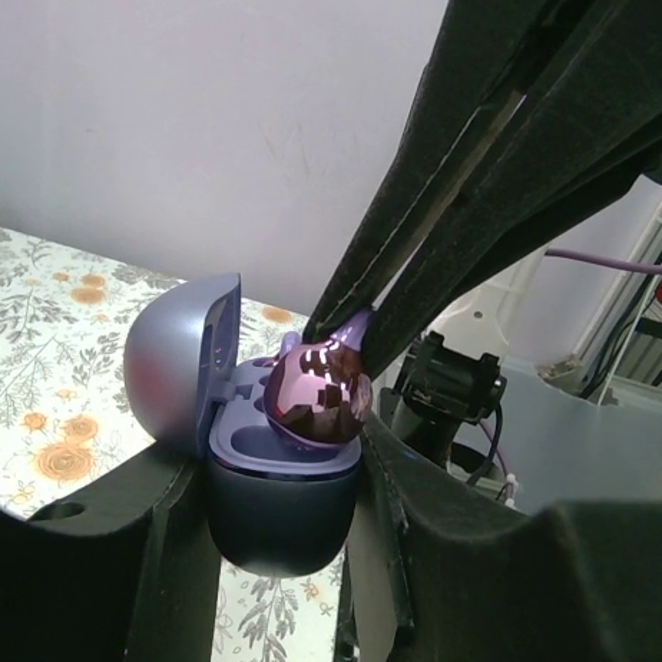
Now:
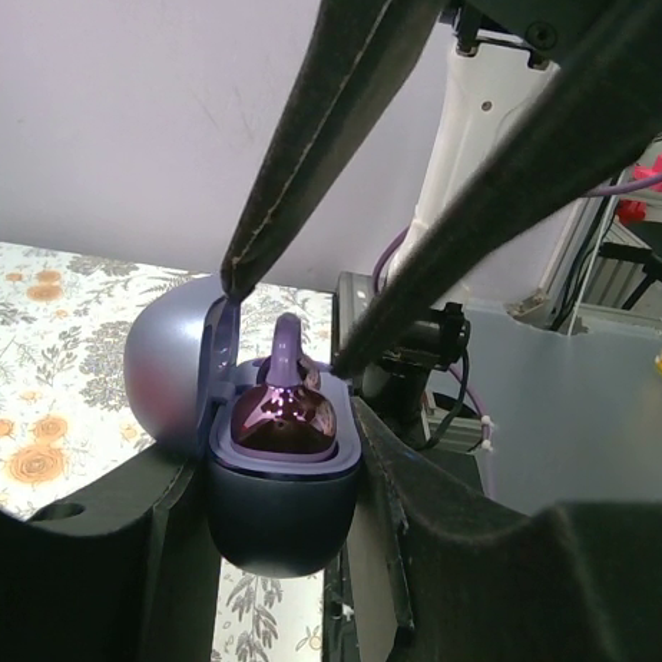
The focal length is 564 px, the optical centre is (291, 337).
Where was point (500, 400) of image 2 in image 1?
[526, 461]
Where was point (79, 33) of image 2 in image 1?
[158, 55]
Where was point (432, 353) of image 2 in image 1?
[461, 401]
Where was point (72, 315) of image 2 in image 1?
[112, 321]
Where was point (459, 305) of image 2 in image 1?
[495, 358]
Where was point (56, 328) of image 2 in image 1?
[96, 332]
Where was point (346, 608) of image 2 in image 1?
[357, 650]
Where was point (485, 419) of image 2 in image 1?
[509, 477]
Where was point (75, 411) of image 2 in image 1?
[106, 415]
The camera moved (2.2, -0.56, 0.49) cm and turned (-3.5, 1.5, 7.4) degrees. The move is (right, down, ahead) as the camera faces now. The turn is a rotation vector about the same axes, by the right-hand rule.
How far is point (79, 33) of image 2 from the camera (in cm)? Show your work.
Same point in image 1: (158, 55)
Lens distortion: small
Corrected for the turn = (158, 55) rotated by (3.5, -1.5, -7.4) degrees = (99, 30)
Parallax in x = 99 - 79 = 20 px
Pixels from centre = 99 - 291 = -192 px
Depth = (focal length * move right - pixels from centre * move ahead) / parallax = (564 * 2.2 - (-192) * 0.49) / 20 = (1240.8 - (-94.08)) / 20 = 1334.88 / 20 = 66.7 cm
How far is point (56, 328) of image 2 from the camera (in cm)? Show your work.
Same point in image 1: (96, 332)
Lens distortion: small
Corrected for the turn = (96, 332) rotated by (3.5, -1.5, -7.4) degrees = (78, 324)
Parallax in x = 78 - 56 = 22 px
Pixels from centre = 78 - 291 = -213 px
Depth = (focal length * move right - pixels from centre * move ahead) / parallax = (564 * 2.2 - (-213) * 0.49) / 22 = (1240.8 - (-104.37)) / 22 = 1345.17 / 22 = 61.1 cm
